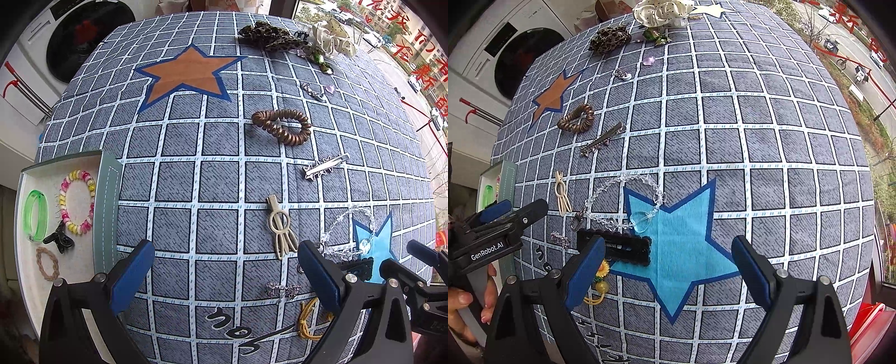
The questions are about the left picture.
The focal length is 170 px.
[request] From this vantage point, how far off is point (102,222), in millimeters?
[reply] 113
[request] The silver star clip at pixel (325,168) to point (102,222), how far, in millimeters?
[reply] 207
[request] Between the small rhinestone clip at pixel (283,290) and the silver star clip at pixel (325,168), which is nearer the lens?
[reply] small rhinestone clip
[request] i need the depth for the cream clip at pixel (280,227)
(Unit: millimeters)
[reply] 139
[request] For point (214,335) and point (77,180), which is farther from the camera?
[reply] point (77,180)
[request] In three-dimensional space, how far apart are the small rhinestone clip at pixel (283,290) and the tray at pixel (108,213), in millimeters?
[reply] 166
